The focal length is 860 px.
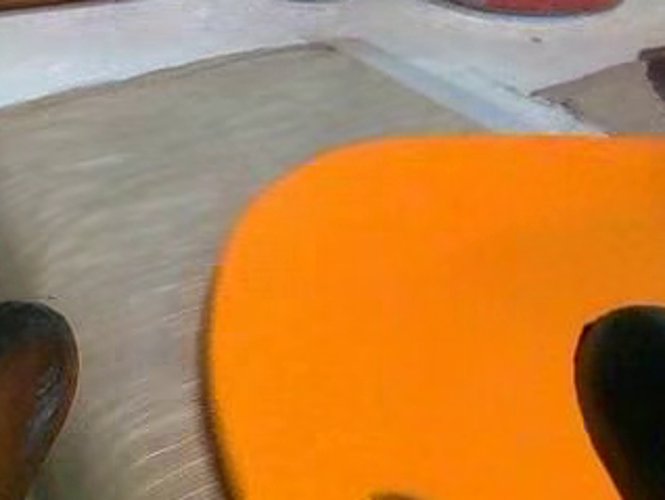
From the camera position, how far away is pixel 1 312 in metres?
0.09

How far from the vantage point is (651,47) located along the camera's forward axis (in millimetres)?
394

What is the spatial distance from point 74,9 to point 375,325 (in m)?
0.31

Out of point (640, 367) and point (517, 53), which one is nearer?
point (640, 367)

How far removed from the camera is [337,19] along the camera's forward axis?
42.8 cm

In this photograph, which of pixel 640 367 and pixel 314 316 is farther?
pixel 314 316

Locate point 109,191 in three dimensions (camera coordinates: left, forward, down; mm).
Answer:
(72, 271, -19)

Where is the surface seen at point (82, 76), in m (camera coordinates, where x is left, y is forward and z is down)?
(0.108, 0.359, -0.075)

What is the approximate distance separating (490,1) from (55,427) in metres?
0.38

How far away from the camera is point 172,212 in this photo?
260mm

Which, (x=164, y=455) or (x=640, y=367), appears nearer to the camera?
(x=640, y=367)

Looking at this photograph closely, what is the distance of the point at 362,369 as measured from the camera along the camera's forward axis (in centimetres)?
18.8

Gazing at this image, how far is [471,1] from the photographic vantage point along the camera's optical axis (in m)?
0.44

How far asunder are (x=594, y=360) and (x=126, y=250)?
16.8 centimetres

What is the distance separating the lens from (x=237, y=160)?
28.9 centimetres

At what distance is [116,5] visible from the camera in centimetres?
44.1

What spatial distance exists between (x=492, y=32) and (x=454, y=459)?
289 millimetres

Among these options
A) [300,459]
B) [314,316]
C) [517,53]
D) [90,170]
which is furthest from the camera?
[517,53]

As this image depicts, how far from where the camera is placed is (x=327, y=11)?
440mm

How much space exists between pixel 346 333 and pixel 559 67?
8.82 inches

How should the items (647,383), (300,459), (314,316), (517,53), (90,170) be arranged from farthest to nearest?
(517,53) → (90,170) → (314,316) → (300,459) → (647,383)

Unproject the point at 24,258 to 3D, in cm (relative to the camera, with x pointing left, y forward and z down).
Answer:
(9.1, 24.4, 0.2)
